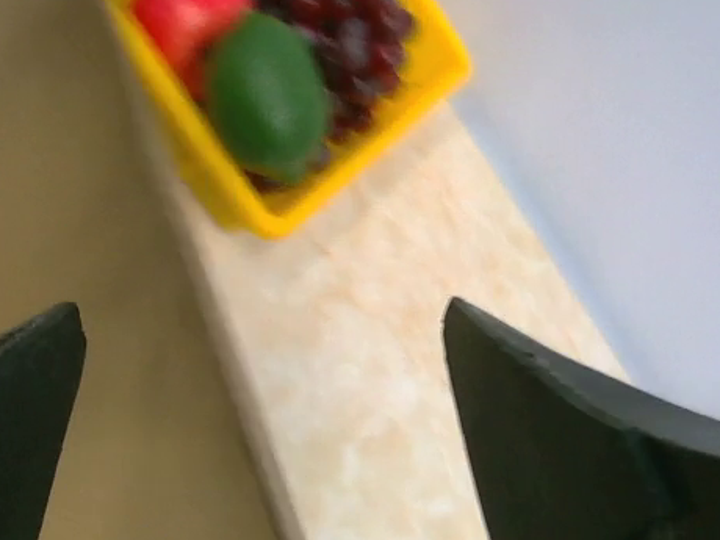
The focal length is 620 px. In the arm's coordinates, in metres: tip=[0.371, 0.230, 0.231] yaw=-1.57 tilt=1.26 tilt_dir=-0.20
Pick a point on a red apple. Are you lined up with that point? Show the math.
Red apple: pixel (188, 0)
Going straight down, the gripper lands at: (53, 383)
Offset right in the image ≈ 0.028 m
Offset up in the image ≈ 0.197 m
Image right, in the arm's axes = (cos(yaw), sin(yaw)) = (cos(-1.57), sin(-1.57)) = (0.001, -1.000)
Image up, in the arm's axes = (-sin(yaw), cos(yaw)) = (1.000, 0.001)
Move = offset right × image right + offset up × image up = 0.028 × (0.001, -1.000) + 0.197 × (1.000, 0.001) = (0.197, -0.028) m
Target = tip + move = (0.371, 0.230) + (0.197, -0.028) = (0.568, 0.202) m
Length of the move = √(0.197² + (-0.028)²) = 0.199 m
Lined up (within 0.02 m)? 0.199 ≥ 0.02, so no
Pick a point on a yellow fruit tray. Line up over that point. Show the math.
Yellow fruit tray: pixel (439, 66)
Going straight down, the gripper lands at: (53, 383)
Offset right in the image ≈ 0.243 m
Offset up in the image ≈ 0.245 m
Image right, in the arm's axes = (cos(yaw), sin(yaw)) = (cos(-1.57), sin(-1.57)) = (0.001, -1.000)
Image up, in the arm's axes = (-sin(yaw), cos(yaw)) = (1.000, 0.001)
Move = offset right × image right + offset up × image up = 0.243 × (0.001, -1.000) + 0.245 × (1.000, 0.001) = (0.245, -0.243) m
Target = tip + move = (0.371, 0.230) + (0.245, -0.243) = (0.616, -0.013) m
Length of the move = √(0.245² + (-0.243)²) = 0.345 m
Already lined up (within 0.02 m)? 0.345 ≥ 0.02, so no
